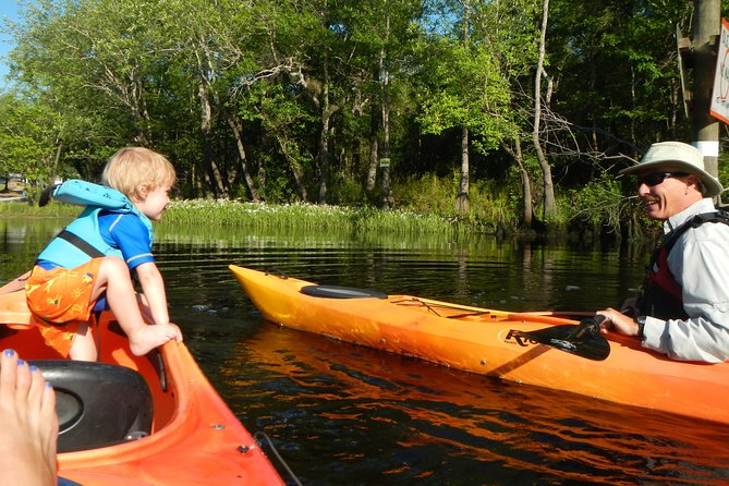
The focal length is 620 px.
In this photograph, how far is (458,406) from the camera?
3.88m

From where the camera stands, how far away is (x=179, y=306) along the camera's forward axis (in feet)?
22.1

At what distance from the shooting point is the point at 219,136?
108ft

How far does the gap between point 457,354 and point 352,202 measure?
865 inches

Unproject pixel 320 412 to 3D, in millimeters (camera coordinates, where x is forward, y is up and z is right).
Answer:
(3670, -1008, -259)

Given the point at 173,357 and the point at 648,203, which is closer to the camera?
the point at 173,357

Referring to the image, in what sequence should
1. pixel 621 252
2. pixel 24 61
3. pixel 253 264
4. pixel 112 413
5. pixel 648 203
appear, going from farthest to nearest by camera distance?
1. pixel 24 61
2. pixel 621 252
3. pixel 253 264
4. pixel 648 203
5. pixel 112 413

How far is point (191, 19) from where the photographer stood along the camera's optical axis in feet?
74.3

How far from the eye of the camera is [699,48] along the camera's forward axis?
4.25 m

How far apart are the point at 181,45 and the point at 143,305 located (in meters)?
23.5

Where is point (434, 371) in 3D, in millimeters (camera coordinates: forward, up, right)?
(4680, -972, 529)

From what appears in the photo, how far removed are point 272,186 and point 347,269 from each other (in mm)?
20949

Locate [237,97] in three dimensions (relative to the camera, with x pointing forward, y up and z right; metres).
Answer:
(26.86, 6.34, -5.55)

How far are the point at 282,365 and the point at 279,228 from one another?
15284mm

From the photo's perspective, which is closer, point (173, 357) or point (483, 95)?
point (173, 357)

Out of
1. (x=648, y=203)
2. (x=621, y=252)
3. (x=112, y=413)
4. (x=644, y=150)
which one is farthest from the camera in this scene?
(x=644, y=150)

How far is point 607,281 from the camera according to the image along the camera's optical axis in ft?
31.0

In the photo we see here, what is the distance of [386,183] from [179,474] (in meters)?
21.9

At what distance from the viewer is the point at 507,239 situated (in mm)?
18469

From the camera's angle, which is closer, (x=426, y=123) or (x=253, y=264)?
(x=253, y=264)

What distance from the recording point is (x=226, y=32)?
2303 centimetres

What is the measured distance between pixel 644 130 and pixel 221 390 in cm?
2271

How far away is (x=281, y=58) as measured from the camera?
2430 centimetres
